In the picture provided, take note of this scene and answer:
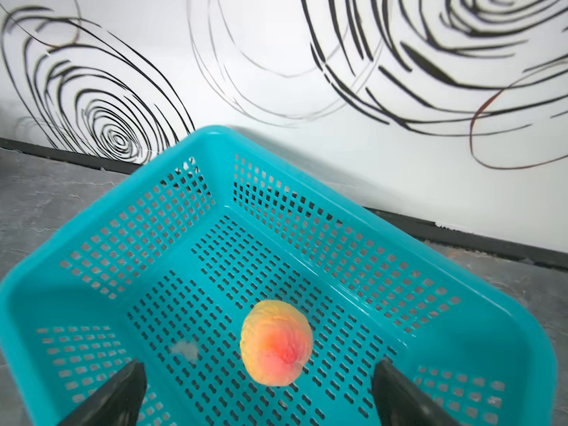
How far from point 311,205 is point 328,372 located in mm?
159

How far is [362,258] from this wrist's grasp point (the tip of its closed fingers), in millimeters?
173

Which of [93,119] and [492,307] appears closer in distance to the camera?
[492,307]

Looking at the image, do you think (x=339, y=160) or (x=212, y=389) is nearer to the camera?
(x=212, y=389)

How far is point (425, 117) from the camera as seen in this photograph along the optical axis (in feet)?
0.94

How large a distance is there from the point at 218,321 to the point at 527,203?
1.353 ft

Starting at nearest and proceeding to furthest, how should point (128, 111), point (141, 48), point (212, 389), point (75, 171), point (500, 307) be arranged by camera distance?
point (500, 307)
point (212, 389)
point (141, 48)
point (128, 111)
point (75, 171)

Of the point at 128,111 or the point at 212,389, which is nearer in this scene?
the point at 212,389

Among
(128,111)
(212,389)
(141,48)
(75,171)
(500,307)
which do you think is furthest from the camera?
(75,171)

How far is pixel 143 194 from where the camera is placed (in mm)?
241

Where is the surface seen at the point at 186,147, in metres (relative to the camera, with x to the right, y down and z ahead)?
(-0.112, -0.070, 0.260)

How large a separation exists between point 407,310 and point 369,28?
0.25 meters

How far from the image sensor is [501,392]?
0.573 ft

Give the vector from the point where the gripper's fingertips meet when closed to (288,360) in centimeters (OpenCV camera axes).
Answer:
(1.2, 6.0, 9.6)

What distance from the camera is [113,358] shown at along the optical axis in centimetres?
20.8

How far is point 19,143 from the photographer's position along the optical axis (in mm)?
422

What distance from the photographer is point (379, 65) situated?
0.834 ft

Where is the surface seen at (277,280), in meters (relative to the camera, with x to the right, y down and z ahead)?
(-0.010, 0.077, 0.294)

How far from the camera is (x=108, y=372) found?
0.628 feet

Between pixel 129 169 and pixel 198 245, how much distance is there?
215 millimetres

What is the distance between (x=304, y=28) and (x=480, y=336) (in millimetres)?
294

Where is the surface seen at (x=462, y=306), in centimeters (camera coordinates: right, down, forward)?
(14.0, 7.0, 20.6)

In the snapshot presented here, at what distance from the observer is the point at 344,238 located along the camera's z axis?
246 millimetres

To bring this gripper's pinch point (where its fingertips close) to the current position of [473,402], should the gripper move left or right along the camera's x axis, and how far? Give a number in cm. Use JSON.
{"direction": "right", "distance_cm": 14.4}

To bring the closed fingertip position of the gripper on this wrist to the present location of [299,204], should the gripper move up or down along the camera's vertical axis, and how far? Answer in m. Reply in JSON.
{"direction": "up", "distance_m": 0.059}

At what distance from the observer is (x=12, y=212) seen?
1.059 ft

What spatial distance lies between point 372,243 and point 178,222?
0.23 meters
